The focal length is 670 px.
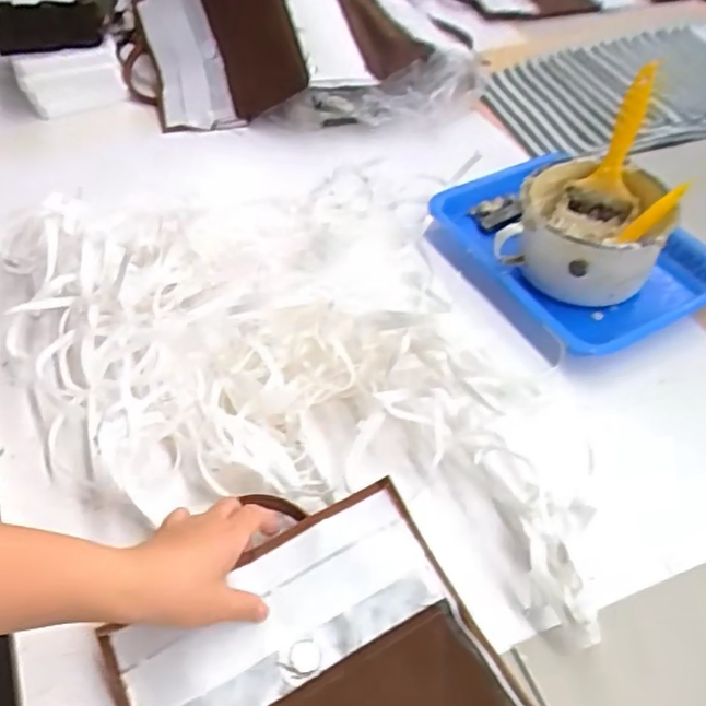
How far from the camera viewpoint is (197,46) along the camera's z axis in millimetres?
994

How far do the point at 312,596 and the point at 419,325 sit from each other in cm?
21.9

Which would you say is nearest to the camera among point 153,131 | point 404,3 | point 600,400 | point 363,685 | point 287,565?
point 363,685

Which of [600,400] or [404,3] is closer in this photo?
[600,400]

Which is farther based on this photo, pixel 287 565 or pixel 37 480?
pixel 37 480

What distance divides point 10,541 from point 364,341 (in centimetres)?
31.2

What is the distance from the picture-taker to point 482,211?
2.548 ft

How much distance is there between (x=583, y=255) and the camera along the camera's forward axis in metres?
0.622

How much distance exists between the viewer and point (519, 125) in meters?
0.947

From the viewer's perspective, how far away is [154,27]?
102.4cm

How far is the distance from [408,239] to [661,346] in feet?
0.919

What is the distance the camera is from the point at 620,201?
0.683 meters

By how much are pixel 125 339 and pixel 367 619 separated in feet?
0.999

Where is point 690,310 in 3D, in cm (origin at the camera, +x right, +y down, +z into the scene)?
(32.7, -4.1, 65.1)

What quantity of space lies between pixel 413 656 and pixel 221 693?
128 millimetres

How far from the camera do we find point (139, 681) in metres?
0.432

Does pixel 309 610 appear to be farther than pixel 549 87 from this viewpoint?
No

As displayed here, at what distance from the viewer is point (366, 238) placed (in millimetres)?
710

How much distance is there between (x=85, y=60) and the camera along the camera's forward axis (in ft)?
3.076

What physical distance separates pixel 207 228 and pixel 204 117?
1.089ft

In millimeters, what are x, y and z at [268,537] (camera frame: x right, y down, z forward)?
(-63, 136, 496)

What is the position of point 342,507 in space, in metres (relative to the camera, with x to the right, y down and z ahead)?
(-0.008, 0.118, 0.511)

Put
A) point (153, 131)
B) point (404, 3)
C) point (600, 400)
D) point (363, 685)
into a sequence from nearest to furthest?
point (363, 685) < point (600, 400) < point (153, 131) < point (404, 3)
